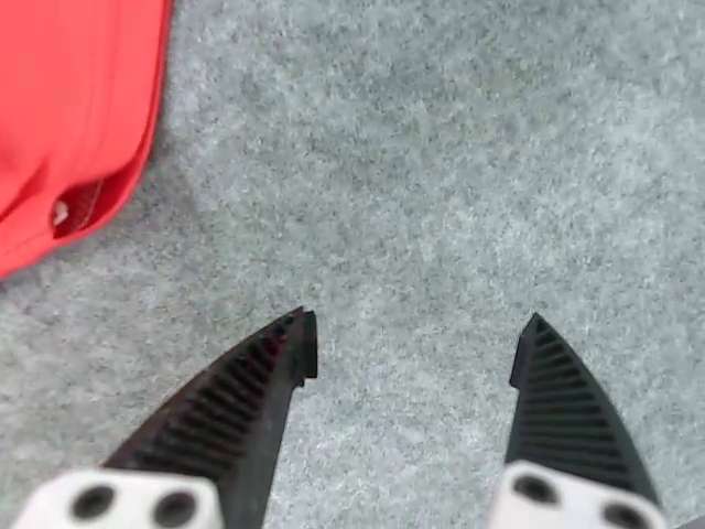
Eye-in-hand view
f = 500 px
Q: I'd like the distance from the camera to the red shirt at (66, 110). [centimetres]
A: 13.0 cm
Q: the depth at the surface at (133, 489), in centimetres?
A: 7.2 cm
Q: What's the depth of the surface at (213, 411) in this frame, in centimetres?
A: 9.3 cm
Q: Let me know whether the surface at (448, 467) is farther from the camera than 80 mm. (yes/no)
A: yes
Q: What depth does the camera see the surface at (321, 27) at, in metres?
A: 0.130 m
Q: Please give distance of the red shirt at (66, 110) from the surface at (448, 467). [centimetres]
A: 16.2 cm
